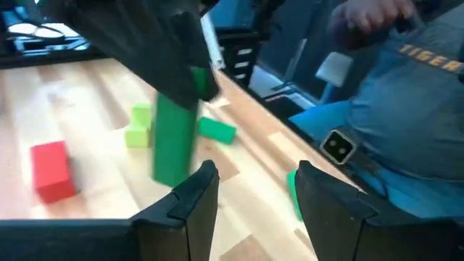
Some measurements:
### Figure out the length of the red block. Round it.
About 7 centimeters.

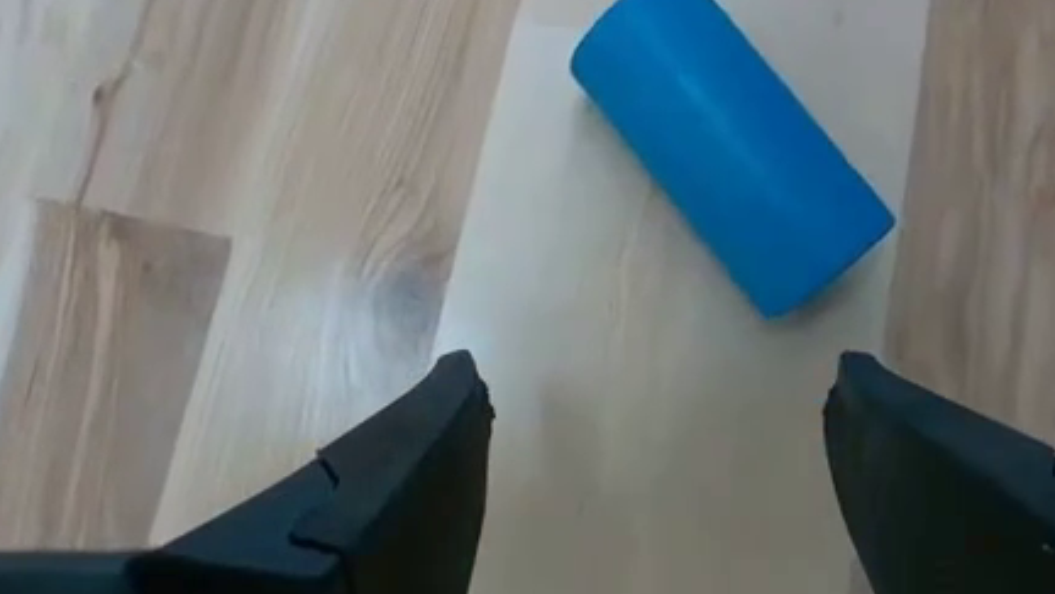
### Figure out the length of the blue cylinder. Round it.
About 6 centimeters.

